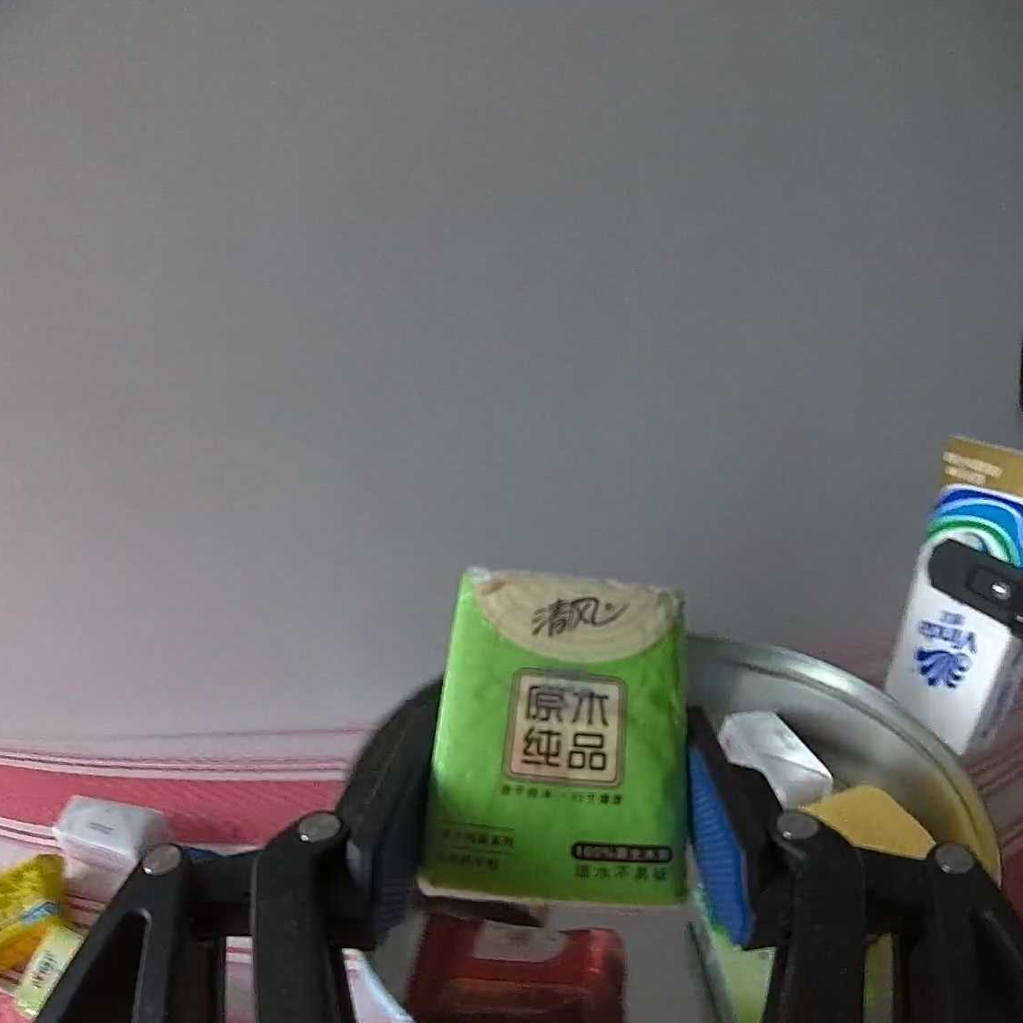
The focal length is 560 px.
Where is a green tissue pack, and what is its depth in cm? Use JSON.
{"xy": [560, 772], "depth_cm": 9.2}
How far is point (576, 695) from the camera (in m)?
0.100
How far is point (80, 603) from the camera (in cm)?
27.2
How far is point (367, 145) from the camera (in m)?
0.222
